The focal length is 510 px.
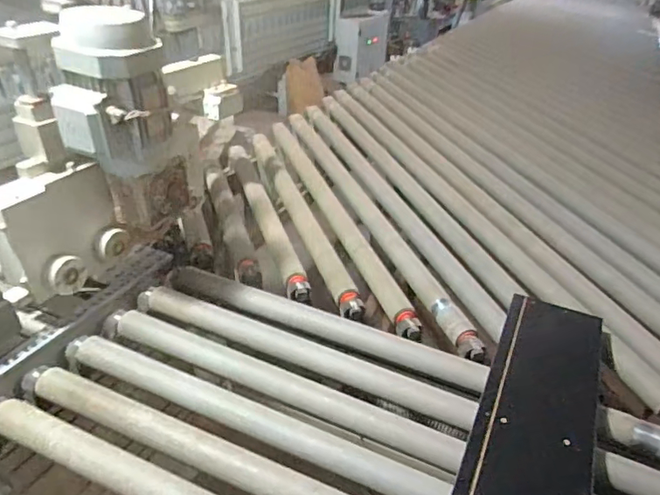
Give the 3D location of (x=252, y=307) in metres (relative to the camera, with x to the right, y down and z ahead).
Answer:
(-0.160, 0.129, 1.084)

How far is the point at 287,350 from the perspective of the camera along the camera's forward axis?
96.4 cm

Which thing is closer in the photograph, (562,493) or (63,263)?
(562,493)

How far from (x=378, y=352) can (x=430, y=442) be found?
26.0cm

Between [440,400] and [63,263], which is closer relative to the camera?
[440,400]

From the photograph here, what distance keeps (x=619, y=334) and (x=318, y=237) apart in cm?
69.3

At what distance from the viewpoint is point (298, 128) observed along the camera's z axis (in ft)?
6.18

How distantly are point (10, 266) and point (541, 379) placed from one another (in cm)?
87.5

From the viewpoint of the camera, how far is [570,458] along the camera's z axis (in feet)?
2.20

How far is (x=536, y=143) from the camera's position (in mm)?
1994

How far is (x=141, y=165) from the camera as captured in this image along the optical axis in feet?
2.87

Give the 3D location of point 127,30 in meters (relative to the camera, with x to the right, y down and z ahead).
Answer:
(-0.283, -0.301, 0.805)

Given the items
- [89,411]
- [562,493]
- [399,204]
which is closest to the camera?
[562,493]

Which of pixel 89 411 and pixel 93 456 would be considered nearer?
pixel 93 456

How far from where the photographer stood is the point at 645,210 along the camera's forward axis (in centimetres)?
152.0

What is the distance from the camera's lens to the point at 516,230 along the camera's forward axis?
4.309 ft

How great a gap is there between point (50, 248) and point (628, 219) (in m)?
1.50

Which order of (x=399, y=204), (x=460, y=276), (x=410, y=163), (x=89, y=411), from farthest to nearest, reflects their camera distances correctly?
(x=410, y=163) > (x=399, y=204) > (x=460, y=276) > (x=89, y=411)

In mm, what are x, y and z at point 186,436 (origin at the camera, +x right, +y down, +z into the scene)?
(-213, 285, 758)

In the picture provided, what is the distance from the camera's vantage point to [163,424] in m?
0.77

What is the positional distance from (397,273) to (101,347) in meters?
0.59

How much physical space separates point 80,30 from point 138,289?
0.50 m

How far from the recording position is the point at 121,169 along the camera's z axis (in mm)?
855
